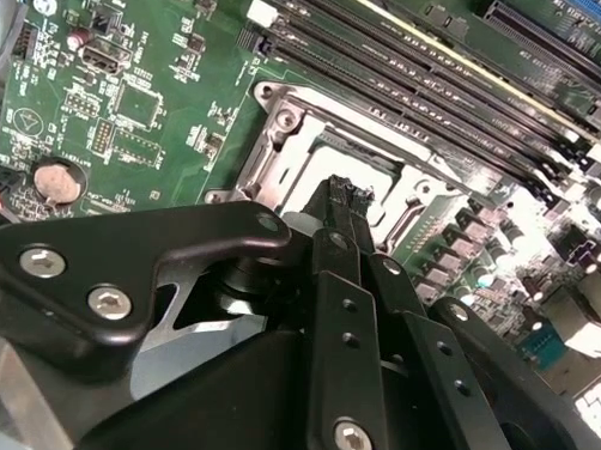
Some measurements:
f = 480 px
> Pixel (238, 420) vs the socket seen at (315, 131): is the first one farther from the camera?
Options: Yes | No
No
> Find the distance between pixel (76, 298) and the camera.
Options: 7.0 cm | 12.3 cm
7.0 cm
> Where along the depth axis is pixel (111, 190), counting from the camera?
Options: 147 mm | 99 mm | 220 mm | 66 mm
220 mm
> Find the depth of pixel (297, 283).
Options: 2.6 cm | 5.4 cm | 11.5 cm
11.5 cm
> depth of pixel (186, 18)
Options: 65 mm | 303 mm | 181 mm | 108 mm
181 mm
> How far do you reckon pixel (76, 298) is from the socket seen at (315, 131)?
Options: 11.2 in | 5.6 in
5.6 in
